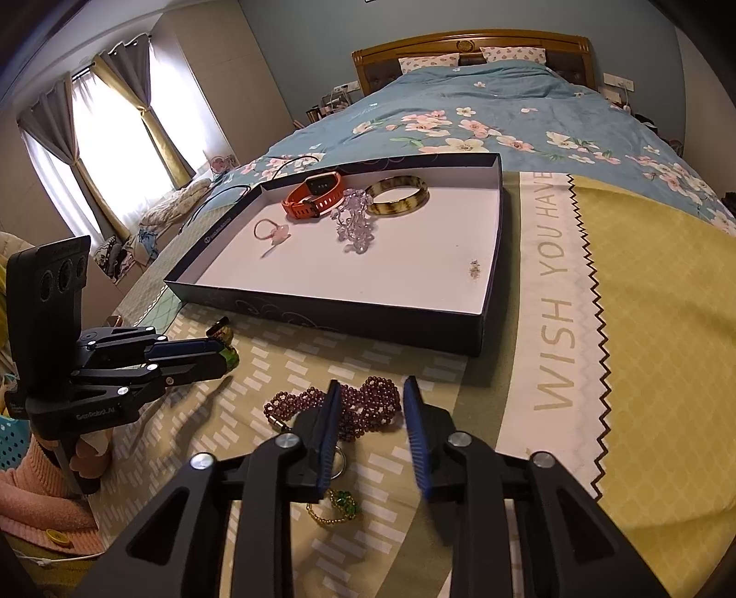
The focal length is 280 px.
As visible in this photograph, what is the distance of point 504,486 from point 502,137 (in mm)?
663

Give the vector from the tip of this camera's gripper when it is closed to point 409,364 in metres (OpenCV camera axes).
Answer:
(0.019, -0.014, 0.010)

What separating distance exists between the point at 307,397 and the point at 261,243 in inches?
7.61

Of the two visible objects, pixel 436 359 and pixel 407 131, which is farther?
pixel 407 131

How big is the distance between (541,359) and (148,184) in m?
2.777

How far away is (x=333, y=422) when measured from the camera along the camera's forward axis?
9.5 cm

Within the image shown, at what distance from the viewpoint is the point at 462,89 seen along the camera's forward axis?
3.092 feet

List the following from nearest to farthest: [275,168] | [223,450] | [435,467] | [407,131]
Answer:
[435,467]
[223,450]
[407,131]
[275,168]

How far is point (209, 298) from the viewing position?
0.683ft

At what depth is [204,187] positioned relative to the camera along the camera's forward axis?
6.085ft

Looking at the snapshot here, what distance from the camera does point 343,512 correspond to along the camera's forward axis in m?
0.097

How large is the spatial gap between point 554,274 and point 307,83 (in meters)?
2.917

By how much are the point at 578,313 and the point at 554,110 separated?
3.478ft

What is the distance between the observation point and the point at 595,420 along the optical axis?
0.291 feet

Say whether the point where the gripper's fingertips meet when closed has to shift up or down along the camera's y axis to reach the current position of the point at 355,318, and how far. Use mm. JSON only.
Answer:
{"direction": "up", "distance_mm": 37}

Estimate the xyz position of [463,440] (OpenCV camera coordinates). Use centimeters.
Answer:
(2.8, 3.6, 7.5)

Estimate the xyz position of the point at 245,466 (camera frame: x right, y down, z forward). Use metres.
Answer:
(-0.036, 0.042, 0.068)

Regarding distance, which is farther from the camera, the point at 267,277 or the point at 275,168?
the point at 275,168

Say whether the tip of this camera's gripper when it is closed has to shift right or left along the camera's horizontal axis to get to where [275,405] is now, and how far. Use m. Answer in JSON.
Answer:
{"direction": "left", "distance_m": 0.053}

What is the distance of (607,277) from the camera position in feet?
0.418

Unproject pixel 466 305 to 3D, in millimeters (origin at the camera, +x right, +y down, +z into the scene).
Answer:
(53, -7, 150)

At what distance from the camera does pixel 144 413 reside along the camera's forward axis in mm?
171

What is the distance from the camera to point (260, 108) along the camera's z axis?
198.4 centimetres

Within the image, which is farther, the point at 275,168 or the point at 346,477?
the point at 275,168

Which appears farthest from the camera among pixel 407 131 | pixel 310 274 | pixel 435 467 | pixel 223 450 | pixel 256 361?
pixel 407 131

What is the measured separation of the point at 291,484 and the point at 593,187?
29.2 centimetres

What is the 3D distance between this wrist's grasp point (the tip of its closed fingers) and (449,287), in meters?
0.079
